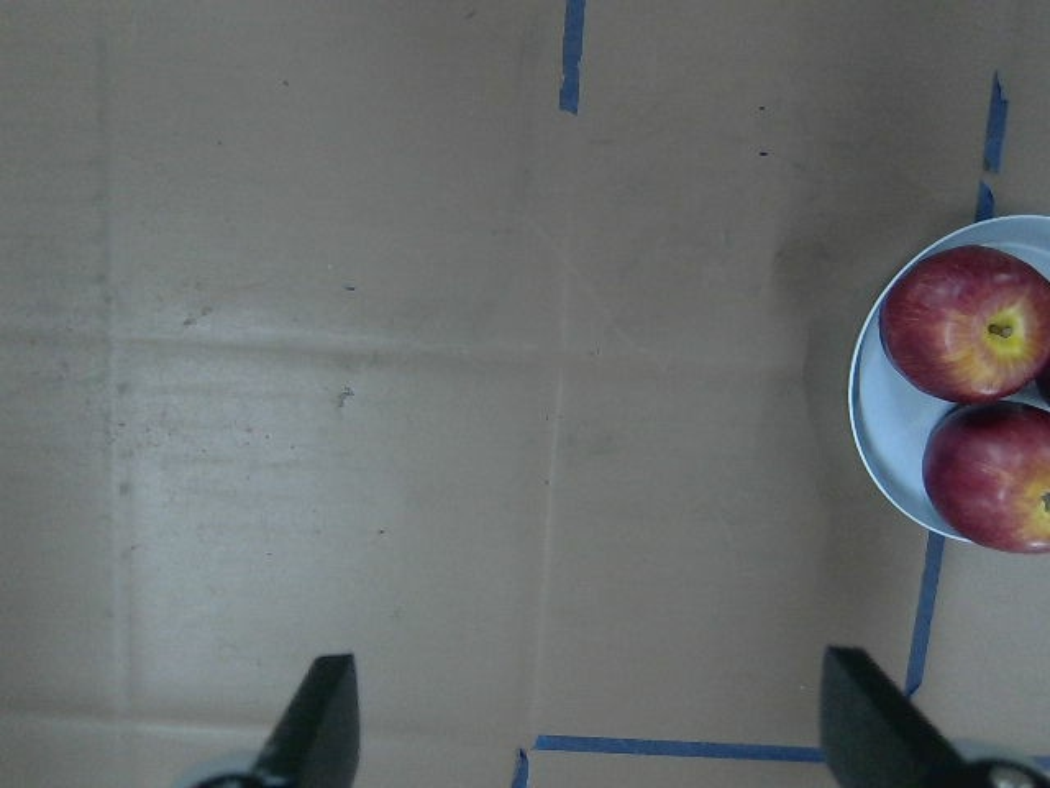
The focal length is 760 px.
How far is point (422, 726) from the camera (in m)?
0.46
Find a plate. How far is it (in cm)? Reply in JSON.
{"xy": [894, 417], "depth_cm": 43.7}
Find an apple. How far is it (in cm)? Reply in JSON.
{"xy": [963, 320], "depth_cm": 36.4}
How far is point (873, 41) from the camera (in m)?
0.41
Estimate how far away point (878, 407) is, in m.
0.43
